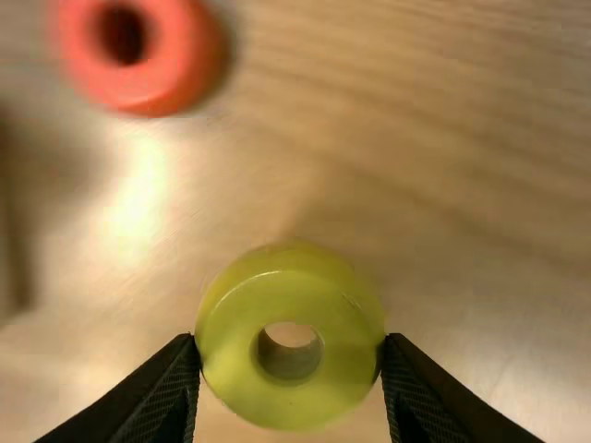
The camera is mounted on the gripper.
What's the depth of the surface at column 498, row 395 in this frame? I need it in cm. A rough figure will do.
About 15 cm.
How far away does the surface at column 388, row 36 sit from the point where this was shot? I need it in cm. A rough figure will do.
About 11 cm.
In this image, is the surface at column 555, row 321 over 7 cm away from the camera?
Yes.
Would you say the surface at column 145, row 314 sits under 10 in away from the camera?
Yes.
